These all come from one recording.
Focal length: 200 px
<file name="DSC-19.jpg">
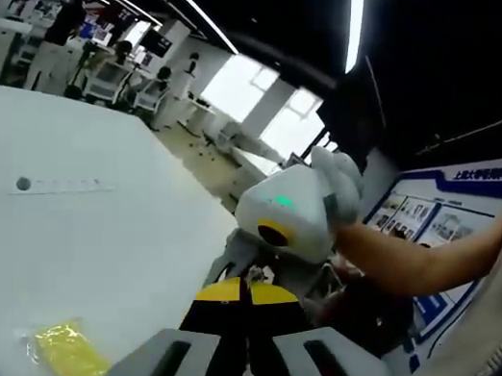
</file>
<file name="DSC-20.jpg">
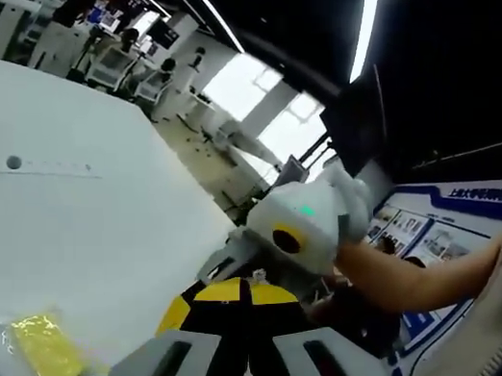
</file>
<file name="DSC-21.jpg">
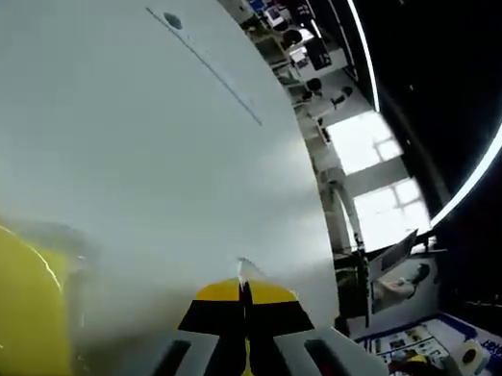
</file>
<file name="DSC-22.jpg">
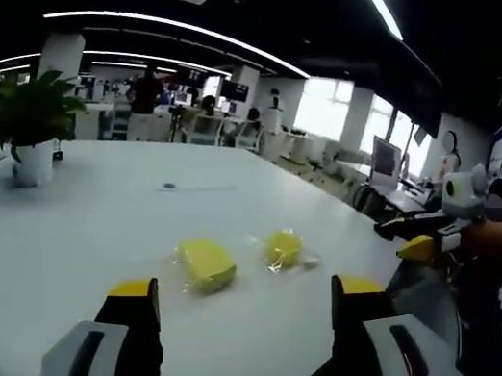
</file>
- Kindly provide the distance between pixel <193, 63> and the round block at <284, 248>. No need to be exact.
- 6.8 m
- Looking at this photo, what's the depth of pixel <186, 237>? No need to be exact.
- 0.4 m
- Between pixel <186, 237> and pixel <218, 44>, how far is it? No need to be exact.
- 5.8 m
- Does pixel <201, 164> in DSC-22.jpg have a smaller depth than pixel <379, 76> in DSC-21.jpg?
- yes
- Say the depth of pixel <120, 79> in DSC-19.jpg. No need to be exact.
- 1.9 m
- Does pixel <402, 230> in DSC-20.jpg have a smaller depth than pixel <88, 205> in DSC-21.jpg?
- no
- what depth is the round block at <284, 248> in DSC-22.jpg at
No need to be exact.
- 0.4 m
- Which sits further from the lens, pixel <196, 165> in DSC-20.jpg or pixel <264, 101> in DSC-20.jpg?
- pixel <264, 101> in DSC-20.jpg
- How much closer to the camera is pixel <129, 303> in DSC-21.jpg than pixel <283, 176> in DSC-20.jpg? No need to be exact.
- 0.8 m
